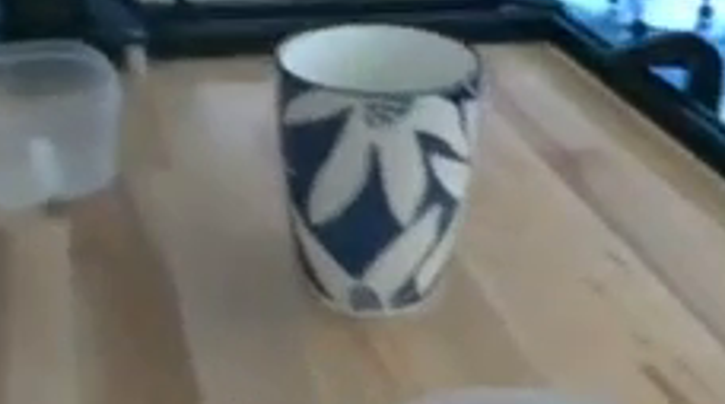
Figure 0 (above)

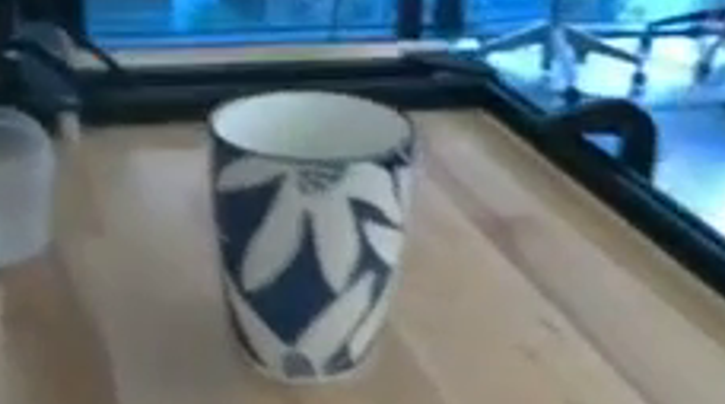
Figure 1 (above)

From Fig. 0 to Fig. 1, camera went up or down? up
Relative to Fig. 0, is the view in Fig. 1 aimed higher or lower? higher
